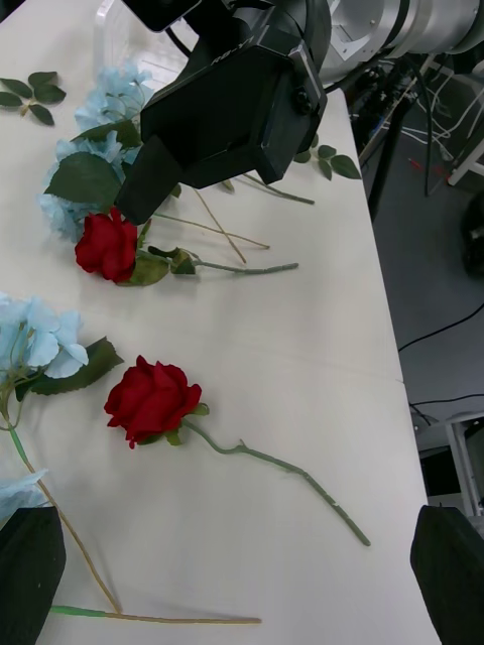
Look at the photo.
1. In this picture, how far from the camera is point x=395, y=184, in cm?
238.9 cm
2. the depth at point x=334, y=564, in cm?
38.0 cm
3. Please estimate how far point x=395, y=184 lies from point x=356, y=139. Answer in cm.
152.9 cm
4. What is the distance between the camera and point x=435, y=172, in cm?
262.7 cm
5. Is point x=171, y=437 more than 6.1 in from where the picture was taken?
yes
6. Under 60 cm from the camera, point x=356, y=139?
no
